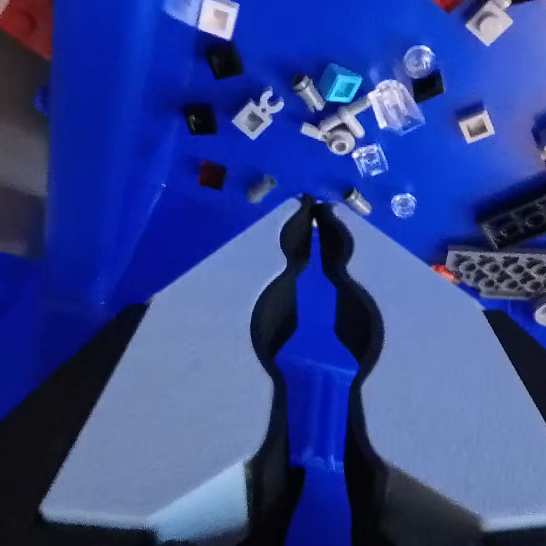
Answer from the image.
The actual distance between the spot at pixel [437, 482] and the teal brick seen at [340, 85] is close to 4 in.
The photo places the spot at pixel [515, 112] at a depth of 6 in.
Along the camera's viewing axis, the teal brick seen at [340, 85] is 6 in out.
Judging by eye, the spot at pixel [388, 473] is 3 in from the camera.
